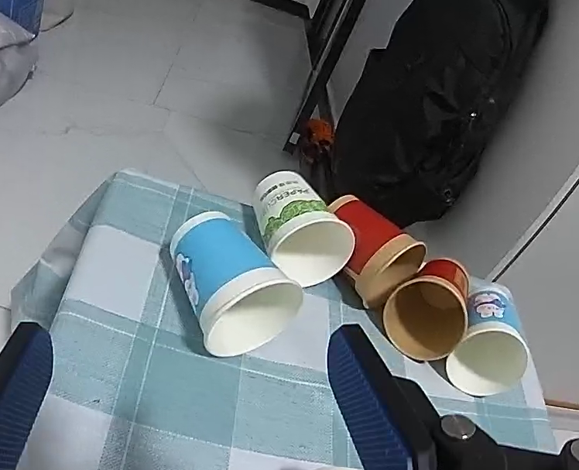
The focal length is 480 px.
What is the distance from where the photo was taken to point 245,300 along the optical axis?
31.7 centimetres

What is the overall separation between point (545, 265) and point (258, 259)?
47.6cm

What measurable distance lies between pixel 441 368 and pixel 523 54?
1.372 feet

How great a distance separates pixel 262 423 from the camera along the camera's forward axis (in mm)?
281

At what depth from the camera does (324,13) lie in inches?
85.78

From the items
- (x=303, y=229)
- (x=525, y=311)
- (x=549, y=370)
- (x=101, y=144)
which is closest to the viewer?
(x=303, y=229)

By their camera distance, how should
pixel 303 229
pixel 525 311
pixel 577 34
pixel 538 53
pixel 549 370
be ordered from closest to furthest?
pixel 303 229
pixel 577 34
pixel 538 53
pixel 525 311
pixel 549 370

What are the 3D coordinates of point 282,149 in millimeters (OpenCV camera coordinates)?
(-15, -231, 1295)

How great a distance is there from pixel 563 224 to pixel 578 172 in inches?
3.11

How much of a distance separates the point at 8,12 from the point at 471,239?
120.4 centimetres

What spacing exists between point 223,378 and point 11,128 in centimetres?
93.3

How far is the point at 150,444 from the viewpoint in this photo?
0.787 ft

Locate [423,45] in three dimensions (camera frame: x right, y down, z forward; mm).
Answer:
(197, -257, 614)

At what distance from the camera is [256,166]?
1214 mm

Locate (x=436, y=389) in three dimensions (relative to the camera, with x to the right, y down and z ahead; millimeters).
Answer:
(124, 124, 364)

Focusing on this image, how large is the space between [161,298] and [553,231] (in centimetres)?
48.9

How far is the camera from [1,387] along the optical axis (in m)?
0.08

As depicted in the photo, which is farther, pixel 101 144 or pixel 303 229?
pixel 101 144

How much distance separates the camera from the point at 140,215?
359mm

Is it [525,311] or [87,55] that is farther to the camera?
[87,55]

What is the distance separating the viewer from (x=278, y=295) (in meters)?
0.30

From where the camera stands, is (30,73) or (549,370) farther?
(30,73)

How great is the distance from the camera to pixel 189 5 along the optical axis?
75.64 inches
